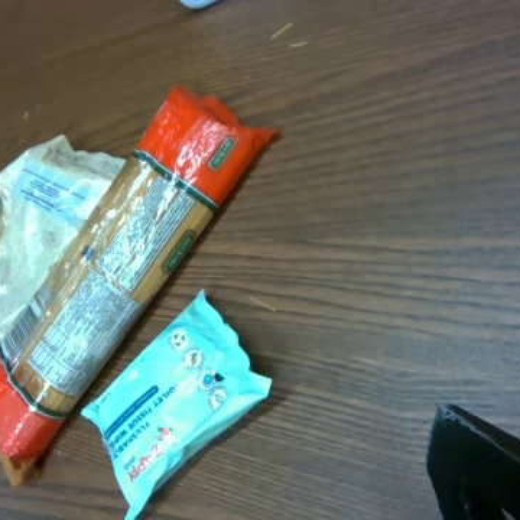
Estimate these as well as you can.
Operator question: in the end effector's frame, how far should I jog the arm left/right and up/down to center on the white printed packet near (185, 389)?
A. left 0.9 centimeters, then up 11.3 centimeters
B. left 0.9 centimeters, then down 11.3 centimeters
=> B. left 0.9 centimeters, then down 11.3 centimeters
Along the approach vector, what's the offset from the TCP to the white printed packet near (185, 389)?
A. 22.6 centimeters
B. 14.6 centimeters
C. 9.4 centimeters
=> B. 14.6 centimeters
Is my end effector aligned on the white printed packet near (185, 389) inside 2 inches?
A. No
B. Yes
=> A. No
